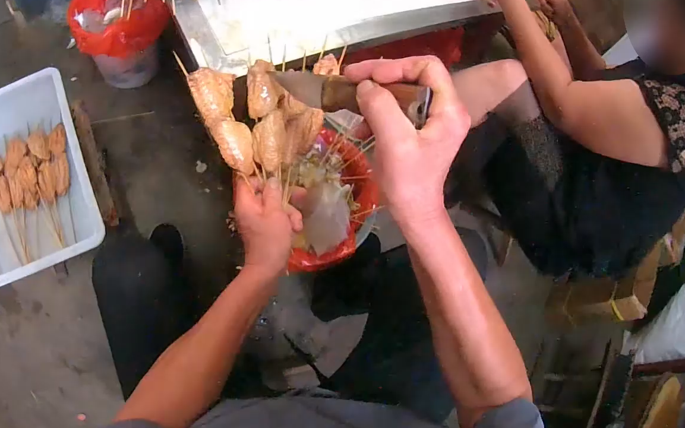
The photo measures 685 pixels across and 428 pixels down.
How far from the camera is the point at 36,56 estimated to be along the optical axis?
28.78 inches

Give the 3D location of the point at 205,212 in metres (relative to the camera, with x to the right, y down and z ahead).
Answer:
(-0.320, 0.001, 0.815)

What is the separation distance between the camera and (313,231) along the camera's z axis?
65.7cm

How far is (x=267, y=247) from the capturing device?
0.396m

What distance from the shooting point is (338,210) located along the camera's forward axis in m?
0.689

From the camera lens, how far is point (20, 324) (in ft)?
1.872

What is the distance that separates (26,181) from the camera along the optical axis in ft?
1.503

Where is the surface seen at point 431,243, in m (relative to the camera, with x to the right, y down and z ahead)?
(0.068, 0.023, 0.269)

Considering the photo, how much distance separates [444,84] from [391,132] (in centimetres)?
5.1

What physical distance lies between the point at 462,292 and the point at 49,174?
2.142 feet

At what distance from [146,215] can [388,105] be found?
72.7 cm

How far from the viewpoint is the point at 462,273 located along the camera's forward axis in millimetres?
279

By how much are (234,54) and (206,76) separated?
0.054 m

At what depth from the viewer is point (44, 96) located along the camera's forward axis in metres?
0.484

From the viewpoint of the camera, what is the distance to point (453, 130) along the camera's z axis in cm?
23.3

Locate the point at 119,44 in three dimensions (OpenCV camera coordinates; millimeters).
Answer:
(-445, -344, 582)

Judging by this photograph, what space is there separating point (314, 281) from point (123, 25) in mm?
720
